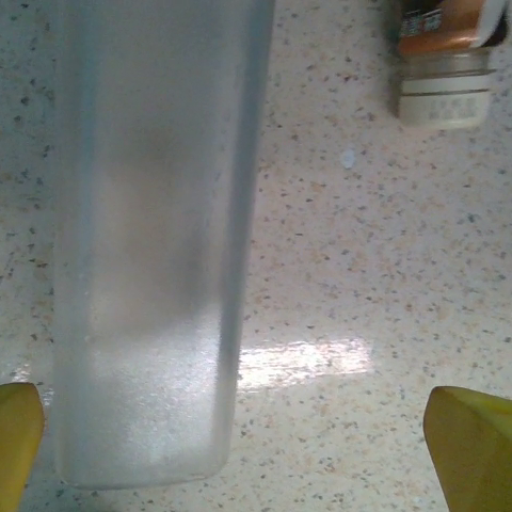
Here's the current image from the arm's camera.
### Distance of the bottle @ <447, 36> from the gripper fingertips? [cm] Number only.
14.2

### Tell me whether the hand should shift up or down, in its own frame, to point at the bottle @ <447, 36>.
up

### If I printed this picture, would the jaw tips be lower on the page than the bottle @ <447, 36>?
yes

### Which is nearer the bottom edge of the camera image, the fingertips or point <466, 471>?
point <466, 471>

